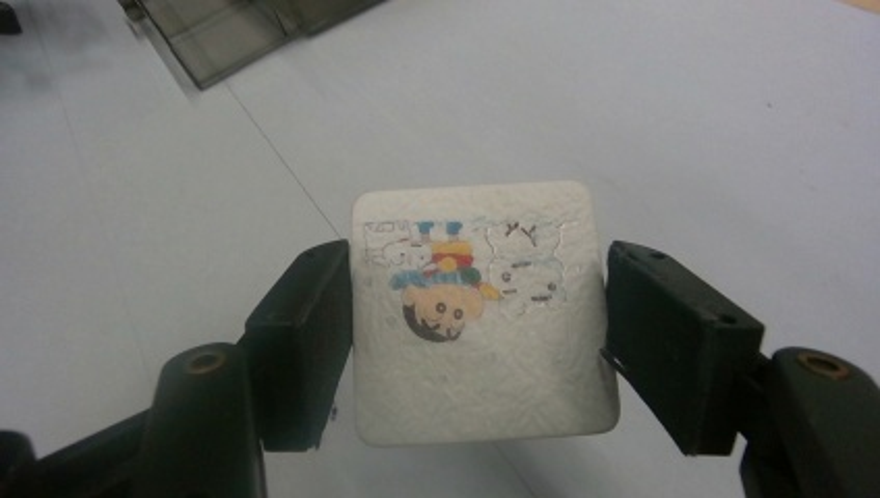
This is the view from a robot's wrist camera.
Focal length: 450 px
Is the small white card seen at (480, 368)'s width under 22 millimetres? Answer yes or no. no
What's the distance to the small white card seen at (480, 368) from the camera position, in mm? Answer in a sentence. I'd estimate 86 millimetres.
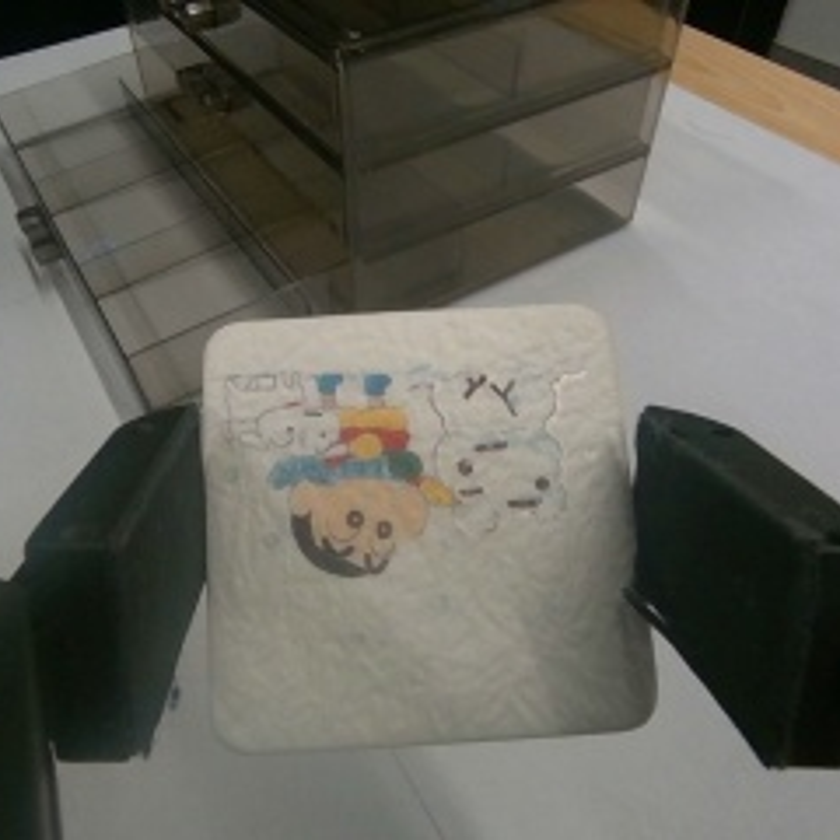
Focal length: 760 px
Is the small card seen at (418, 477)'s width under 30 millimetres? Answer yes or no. no
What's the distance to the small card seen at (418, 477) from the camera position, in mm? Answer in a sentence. I'd estimate 91 millimetres.
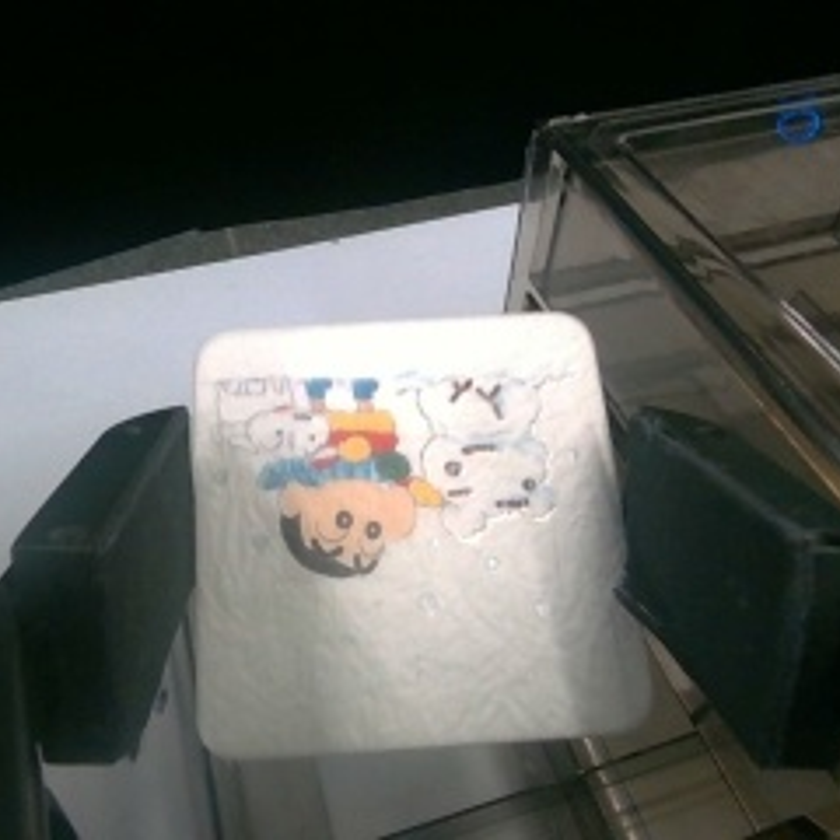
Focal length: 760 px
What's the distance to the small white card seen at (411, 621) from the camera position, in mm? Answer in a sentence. I'd estimate 86 millimetres.
